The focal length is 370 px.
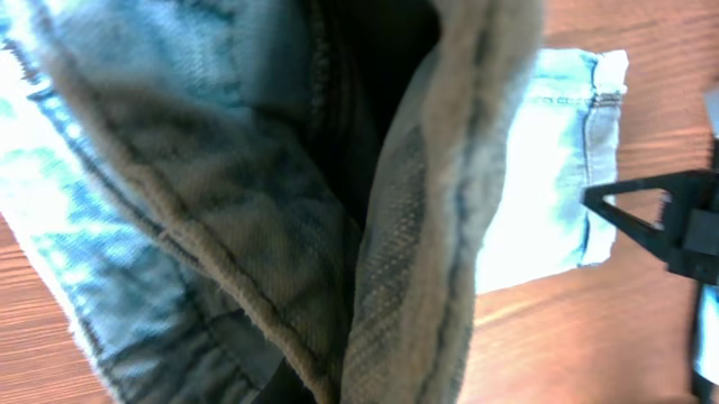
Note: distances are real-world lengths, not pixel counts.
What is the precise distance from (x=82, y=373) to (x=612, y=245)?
57.0 centimetres

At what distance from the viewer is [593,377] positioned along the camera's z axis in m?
0.446

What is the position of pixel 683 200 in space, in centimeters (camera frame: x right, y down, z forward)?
(22.0, -0.2, 24.6)

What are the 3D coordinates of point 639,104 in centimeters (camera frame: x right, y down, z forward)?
(29.9, -10.6, 38.7)

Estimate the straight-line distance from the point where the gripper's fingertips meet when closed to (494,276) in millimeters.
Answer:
335

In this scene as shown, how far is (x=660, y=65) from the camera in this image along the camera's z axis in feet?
1.253

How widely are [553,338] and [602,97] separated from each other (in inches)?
10.82

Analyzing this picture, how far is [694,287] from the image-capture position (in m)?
0.445

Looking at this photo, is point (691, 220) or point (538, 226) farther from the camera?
point (538, 226)

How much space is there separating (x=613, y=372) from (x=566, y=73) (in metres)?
0.368

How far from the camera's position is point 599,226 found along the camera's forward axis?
398 mm

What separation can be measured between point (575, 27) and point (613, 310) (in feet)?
1.064

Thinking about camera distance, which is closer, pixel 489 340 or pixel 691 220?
pixel 691 220

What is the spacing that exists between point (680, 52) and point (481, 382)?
419mm

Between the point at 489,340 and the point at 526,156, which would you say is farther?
the point at 489,340

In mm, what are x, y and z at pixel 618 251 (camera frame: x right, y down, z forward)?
(298, 56, 417)

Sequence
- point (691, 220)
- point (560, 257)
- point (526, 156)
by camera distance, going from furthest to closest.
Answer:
point (560, 257)
point (526, 156)
point (691, 220)

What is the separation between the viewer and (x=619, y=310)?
43.4cm

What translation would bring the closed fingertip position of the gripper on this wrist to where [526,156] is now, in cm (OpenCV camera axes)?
(16.9, -8.1, 27.5)

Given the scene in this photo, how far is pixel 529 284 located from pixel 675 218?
0.589ft

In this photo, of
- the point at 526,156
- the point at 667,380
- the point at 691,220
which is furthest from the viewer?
the point at 667,380

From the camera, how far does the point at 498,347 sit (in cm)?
41.5

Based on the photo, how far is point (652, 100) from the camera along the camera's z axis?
38.8 cm

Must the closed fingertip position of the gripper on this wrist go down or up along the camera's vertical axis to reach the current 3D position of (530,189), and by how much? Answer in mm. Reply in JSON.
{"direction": "up", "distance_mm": 48}

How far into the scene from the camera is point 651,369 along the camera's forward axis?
459 mm

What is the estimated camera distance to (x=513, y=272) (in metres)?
0.396
